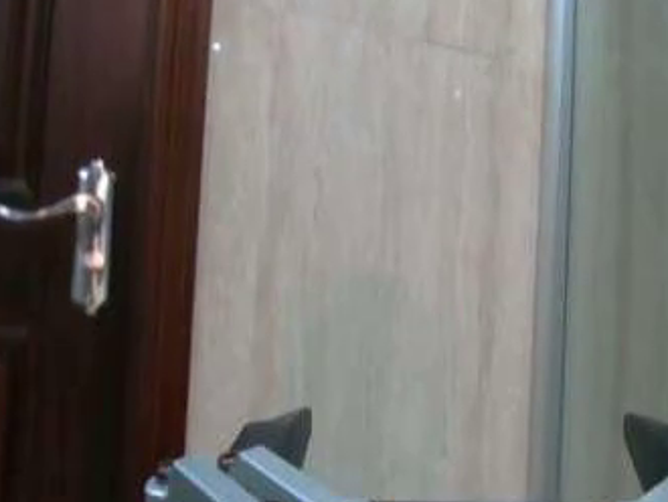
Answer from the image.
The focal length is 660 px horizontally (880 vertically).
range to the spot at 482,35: 93.1 centimeters
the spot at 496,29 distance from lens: 93.8 centimeters
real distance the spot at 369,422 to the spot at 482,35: 44.1 centimeters
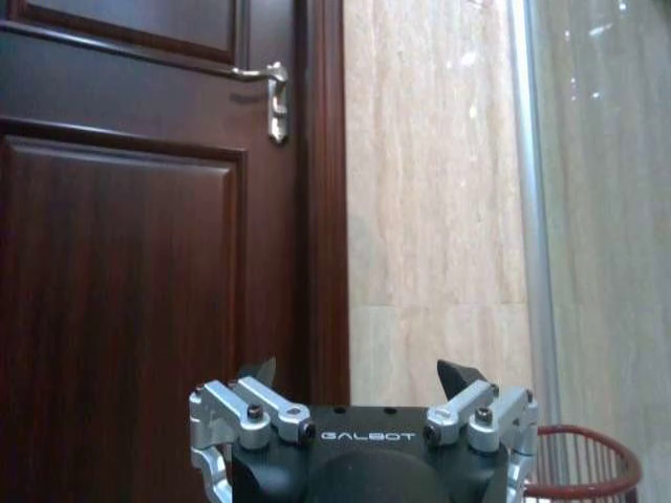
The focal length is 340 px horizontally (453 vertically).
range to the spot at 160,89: 67.8 centimeters
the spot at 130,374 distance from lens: 61.4 centimeters
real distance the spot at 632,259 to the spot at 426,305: 72.4 centimeters
